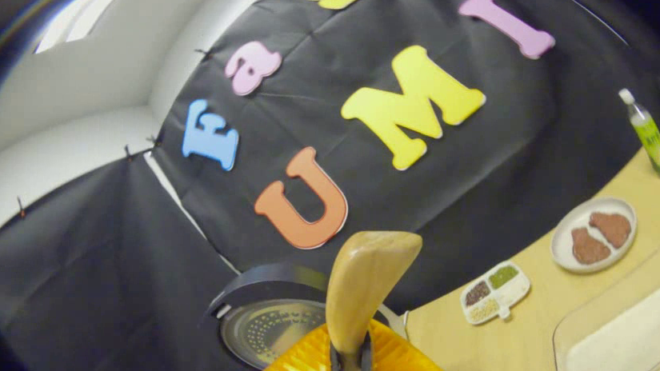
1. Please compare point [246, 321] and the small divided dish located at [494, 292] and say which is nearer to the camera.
point [246, 321]
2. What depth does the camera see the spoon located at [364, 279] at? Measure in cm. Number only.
9.1
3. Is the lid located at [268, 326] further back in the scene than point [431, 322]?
No
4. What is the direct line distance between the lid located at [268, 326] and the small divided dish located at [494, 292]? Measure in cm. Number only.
49.0
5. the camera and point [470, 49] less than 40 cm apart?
No
